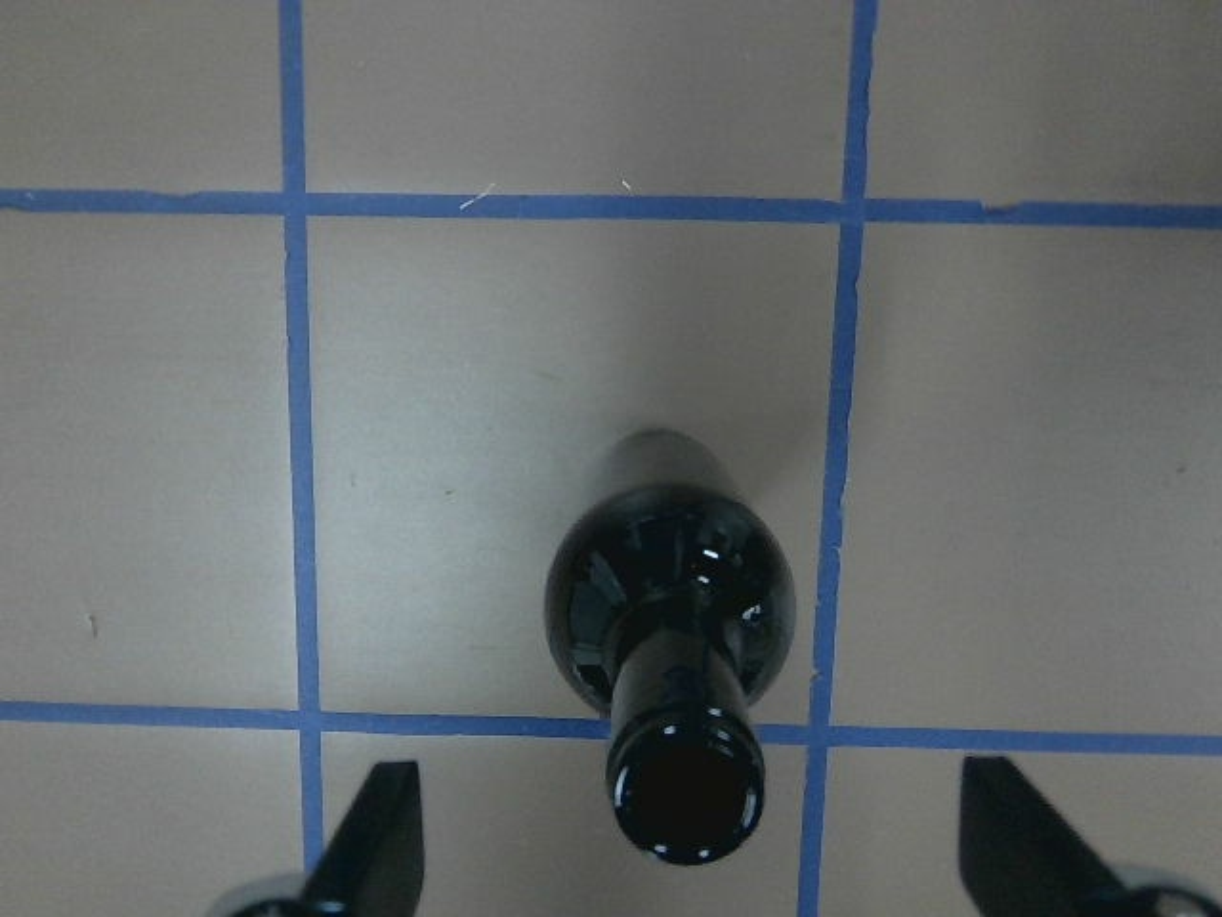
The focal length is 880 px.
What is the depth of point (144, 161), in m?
0.383
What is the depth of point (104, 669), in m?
0.422
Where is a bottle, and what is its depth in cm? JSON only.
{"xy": [669, 583], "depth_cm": 22.7}
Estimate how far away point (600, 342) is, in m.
0.390
